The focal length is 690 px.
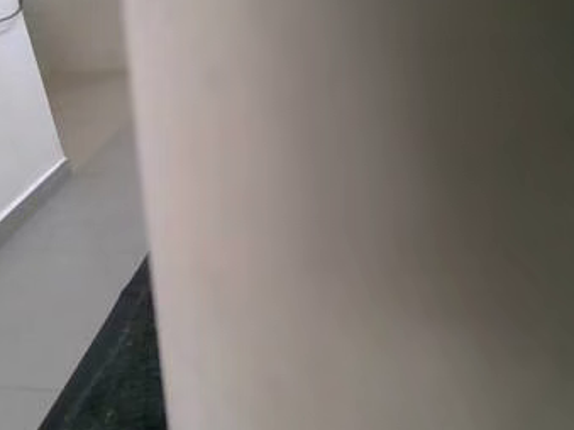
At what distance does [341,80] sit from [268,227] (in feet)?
0.04

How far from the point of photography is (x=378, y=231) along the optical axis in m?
0.05

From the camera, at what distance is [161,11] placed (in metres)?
0.06

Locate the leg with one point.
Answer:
[469,210]

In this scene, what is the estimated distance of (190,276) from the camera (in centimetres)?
6.3

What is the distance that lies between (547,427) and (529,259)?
1.6cm

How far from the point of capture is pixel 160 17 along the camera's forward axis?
56 mm

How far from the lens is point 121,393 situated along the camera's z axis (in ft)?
0.25

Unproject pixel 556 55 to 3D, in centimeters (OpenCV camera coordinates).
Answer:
(1.9, -1.1, 4.7)

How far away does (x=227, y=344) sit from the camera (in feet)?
0.20

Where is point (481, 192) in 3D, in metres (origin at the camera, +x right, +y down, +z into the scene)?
(0.015, -0.002, 0.051)

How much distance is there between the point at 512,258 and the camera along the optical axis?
0.05 m

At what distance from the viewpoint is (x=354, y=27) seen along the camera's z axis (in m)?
0.05
